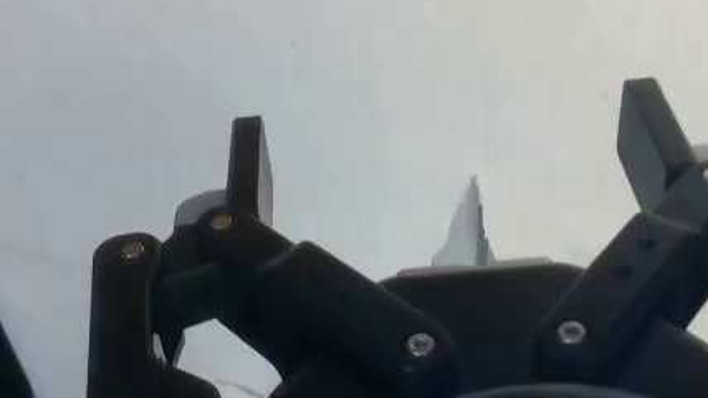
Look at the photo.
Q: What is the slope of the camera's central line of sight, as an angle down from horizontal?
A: 46°
